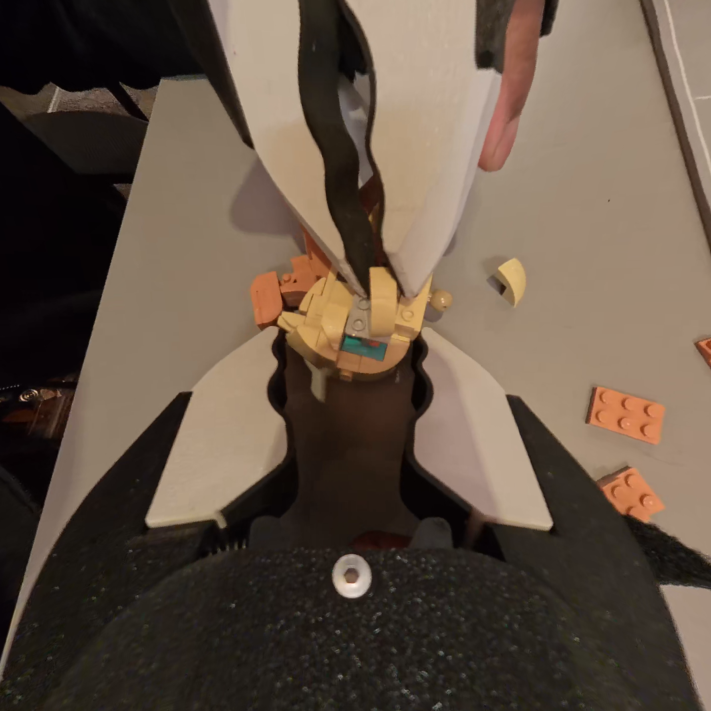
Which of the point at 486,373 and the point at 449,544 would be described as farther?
the point at 486,373

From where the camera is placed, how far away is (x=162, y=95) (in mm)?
227

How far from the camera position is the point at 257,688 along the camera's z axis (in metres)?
0.039

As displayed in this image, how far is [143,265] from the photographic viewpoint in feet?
0.625

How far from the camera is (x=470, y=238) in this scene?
164mm

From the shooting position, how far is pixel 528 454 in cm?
7.6

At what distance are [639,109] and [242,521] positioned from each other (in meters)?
0.254

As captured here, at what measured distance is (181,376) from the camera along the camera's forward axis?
0.169m

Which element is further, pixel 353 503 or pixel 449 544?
pixel 353 503

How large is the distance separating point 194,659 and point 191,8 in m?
0.135

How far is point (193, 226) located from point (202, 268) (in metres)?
0.030

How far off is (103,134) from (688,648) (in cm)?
59.5

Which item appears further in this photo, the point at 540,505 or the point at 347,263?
the point at 347,263

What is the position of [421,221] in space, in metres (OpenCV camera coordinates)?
(0.017, -0.034, 0.082)

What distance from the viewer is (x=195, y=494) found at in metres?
0.064

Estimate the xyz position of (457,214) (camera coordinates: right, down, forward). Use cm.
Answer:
(2.6, -3.7, 8.4)

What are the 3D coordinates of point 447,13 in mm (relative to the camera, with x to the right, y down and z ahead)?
(17, -64, 60)

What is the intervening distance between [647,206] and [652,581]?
17.2 cm

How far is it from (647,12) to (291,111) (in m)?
0.239

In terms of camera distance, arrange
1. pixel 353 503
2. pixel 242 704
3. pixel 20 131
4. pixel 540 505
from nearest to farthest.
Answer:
pixel 242 704
pixel 540 505
pixel 353 503
pixel 20 131

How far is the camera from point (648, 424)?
0.425 feet

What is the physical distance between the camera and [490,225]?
0.538 feet

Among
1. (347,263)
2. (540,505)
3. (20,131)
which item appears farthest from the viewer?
(20,131)
